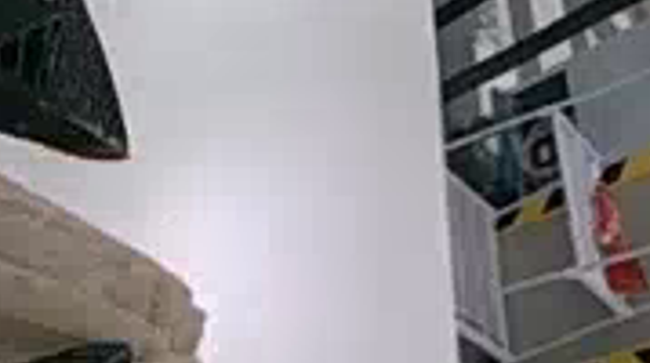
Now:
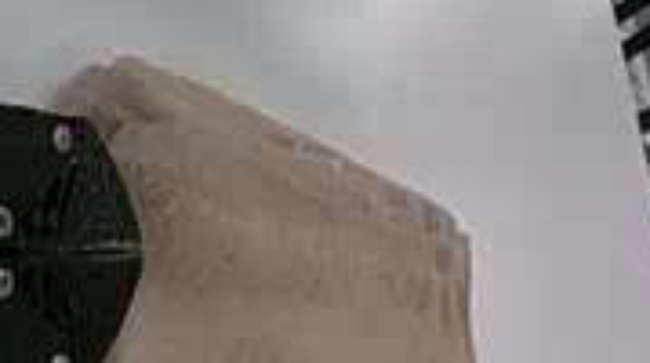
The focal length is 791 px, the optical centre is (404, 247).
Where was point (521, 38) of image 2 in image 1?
out of view
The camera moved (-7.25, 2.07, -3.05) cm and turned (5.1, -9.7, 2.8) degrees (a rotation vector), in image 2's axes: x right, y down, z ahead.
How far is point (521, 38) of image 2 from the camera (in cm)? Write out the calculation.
Match in image 1: out of view, so can't triangulate
Depth by eye ≈ 60.3 cm
